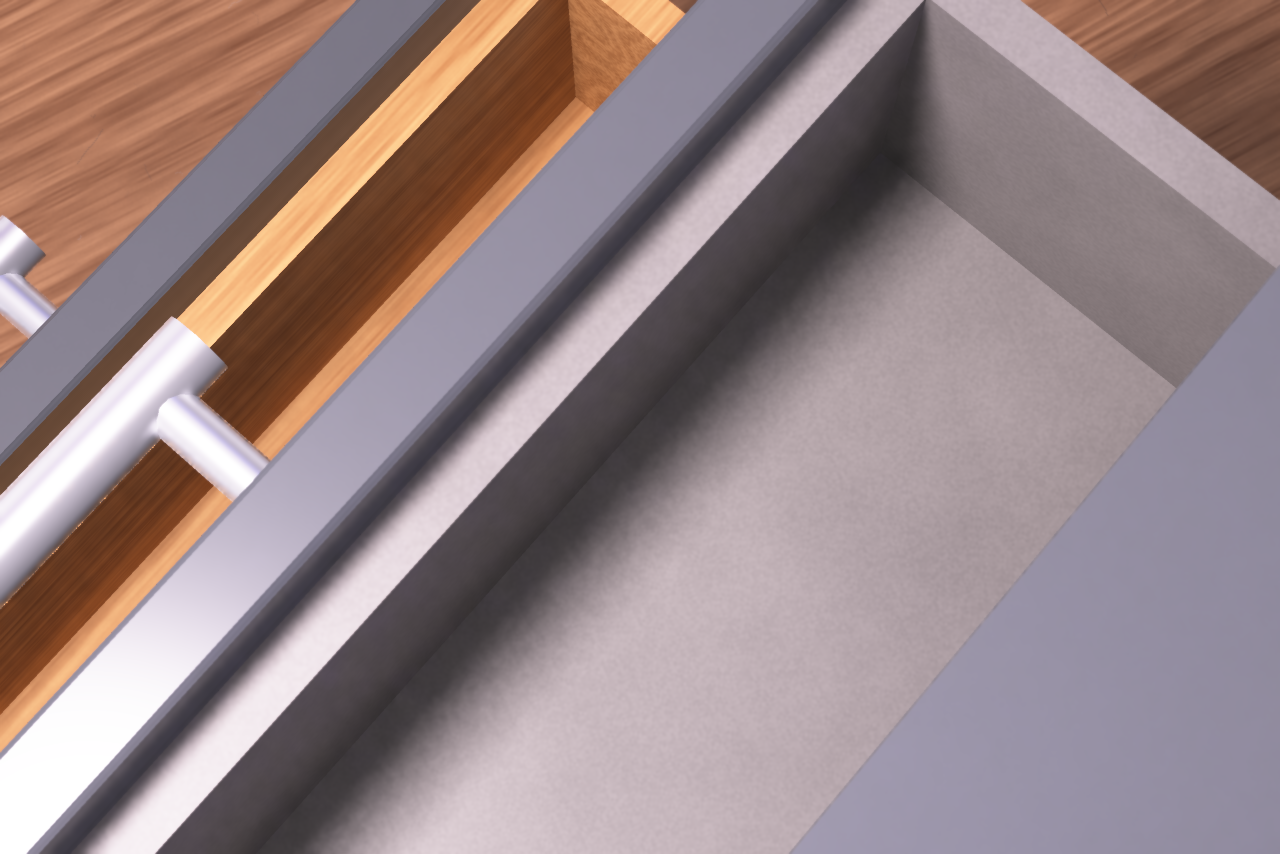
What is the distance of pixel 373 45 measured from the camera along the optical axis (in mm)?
374

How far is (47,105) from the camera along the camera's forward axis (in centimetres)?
55.9

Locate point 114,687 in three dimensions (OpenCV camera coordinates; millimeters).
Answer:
(-64, 32, 260)

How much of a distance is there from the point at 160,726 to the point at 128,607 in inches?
6.68

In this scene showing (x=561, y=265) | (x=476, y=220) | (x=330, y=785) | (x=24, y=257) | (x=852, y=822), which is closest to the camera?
(x=852, y=822)

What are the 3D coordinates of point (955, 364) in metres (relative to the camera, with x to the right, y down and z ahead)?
(0.051, -0.010, 0.345)

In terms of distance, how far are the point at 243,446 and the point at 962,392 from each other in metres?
0.116

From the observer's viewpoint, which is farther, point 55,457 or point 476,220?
point 476,220

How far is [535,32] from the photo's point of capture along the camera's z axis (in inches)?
15.83

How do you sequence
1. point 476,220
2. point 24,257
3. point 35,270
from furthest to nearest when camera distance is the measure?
point 35,270 > point 476,220 > point 24,257

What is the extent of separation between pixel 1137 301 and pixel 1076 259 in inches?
0.45

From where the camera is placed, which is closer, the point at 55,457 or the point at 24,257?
the point at 55,457

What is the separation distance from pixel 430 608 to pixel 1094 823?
10.5 cm

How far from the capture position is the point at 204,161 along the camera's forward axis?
0.369m

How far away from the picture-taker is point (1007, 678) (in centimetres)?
24.8

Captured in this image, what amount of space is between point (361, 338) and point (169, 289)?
0.253 feet

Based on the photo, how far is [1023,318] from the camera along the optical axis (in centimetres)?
34.7

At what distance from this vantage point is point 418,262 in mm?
441

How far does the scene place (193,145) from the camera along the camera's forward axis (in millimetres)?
556

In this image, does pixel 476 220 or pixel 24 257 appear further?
pixel 476 220

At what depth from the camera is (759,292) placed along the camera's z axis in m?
0.348

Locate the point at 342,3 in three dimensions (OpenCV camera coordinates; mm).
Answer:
(-79, -112, 566)

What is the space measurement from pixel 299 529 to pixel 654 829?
0.092 m
